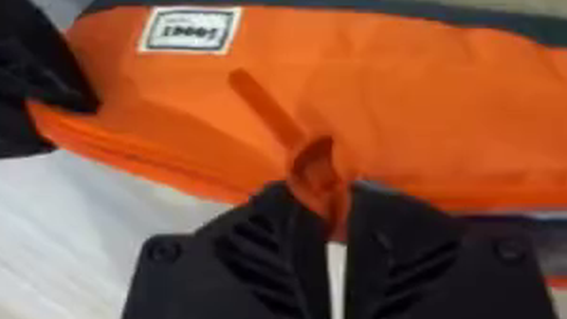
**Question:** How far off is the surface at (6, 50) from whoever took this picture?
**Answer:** About 22.5 centimeters from the camera.

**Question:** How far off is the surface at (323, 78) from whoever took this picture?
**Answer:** About 22.3 centimeters from the camera.

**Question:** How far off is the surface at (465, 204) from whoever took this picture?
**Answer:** About 20.2 centimeters from the camera.

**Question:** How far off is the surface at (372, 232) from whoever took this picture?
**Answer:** About 18.0 centimeters from the camera.

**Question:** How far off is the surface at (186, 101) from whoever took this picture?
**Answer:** About 24.3 centimeters from the camera.

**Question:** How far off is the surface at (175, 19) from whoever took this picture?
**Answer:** About 26.5 centimeters from the camera.

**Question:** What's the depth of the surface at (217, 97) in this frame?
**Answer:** Roughly 23.5 centimeters.

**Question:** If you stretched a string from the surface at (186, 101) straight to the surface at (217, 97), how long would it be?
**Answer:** Approximately 1.4 centimeters.

